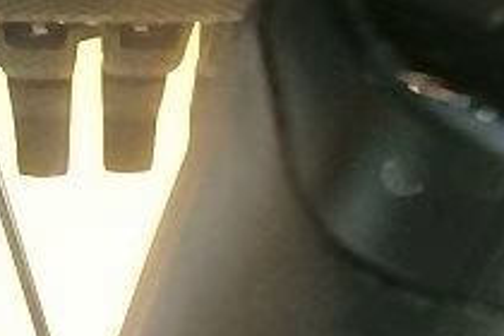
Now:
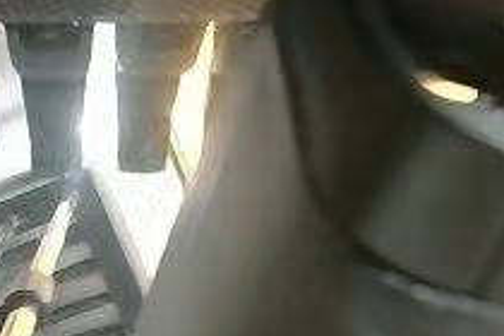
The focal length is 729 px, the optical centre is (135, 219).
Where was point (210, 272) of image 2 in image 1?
on the gripper
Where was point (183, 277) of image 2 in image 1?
on the gripper
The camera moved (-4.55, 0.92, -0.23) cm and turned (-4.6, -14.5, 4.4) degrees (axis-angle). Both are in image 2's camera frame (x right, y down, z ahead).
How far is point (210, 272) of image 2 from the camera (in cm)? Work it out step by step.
Match in image 1: it moves with the camera, so can't triangulate
Depth: about 6.0 cm
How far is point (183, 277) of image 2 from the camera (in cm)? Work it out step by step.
Match in image 1: it moves with the camera, so can't triangulate
Depth: about 6.4 cm
